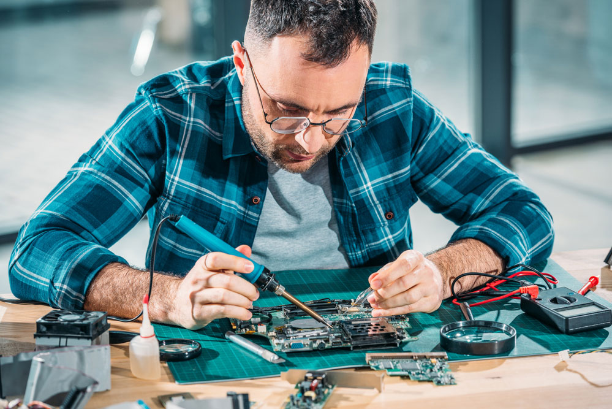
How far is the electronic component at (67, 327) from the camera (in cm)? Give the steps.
Opposite edges: (34, 333), (109, 327)
Real size: about 9.4 cm
Apparent size = sqrt((109 - 34)^2 + (333 - 327)^2) = 75 px
Focal length: about 1520 px
Depth = focal length * real size / apparent size = 1520 * 9.4 / 75 = 190.5 cm
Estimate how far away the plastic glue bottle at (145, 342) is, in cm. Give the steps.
Opposite edges: (145, 294), (151, 379)
Real size: about 10.7 cm
Apparent size = sqrt((151 - 145)^2 + (379 - 294)^2) = 85 px
Depth = focal length * real size / apparent size = 1520 * 10.7 / 85 = 191.3 cm
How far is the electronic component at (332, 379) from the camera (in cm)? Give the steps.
Opposite edges: (281, 373), (383, 382)
Real size: about 12.6 cm
Apparent size = sqrt((383 - 281)^2 + (382 - 373)^2) = 102 px
Depth = focal length * real size / apparent size = 1520 * 12.6 / 102 = 187.8 cm
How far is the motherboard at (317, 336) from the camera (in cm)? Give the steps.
Opposite edges: (231, 329), (408, 321)
Real size: about 23.4 cm
Apparent size = sqrt((408 - 231)^2 + (329 - 321)^2) = 177 px
Depth = focal length * real size / apparent size = 1520 * 23.4 / 177 = 200.9 cm
